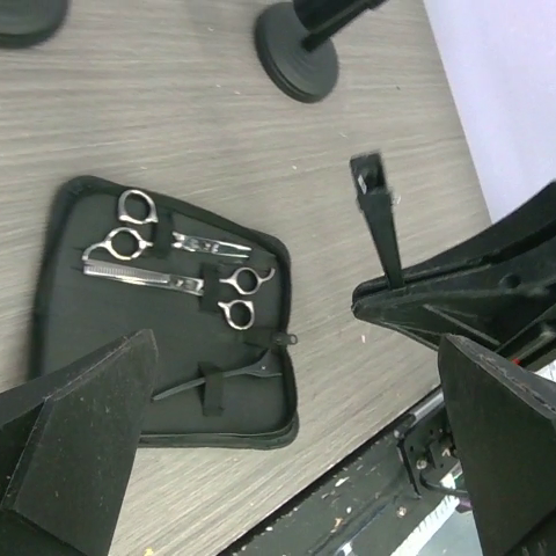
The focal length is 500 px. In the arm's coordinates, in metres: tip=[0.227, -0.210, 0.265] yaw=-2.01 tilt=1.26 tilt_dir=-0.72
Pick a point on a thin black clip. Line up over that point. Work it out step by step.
Thin black clip: at (374, 196)
Going straight down, the gripper lands at: (53, 388)
Offset right in the picture ≈ 0.046 m
Offset up in the picture ≈ 0.064 m
Picture right, in the arm's axes = (cos(yaw), sin(yaw)) = (cos(-2.01), sin(-2.01)) = (-0.425, -0.905)
Picture up, in the arm's axes = (-sin(yaw), cos(yaw)) = (0.905, -0.425)
Move = offset right × picture right + offset up × picture up = 0.046 × (-0.425, -0.905) + 0.064 × (0.905, -0.425) = (0.038, -0.069) m
Goal = tip + move = (0.227, -0.210) + (0.038, -0.069) = (0.265, -0.279) m
Length of the move = √(0.038² + (-0.069)²) = 0.079 m
Lined up already (within 0.02 m)? 0.079 ≥ 0.02, so no
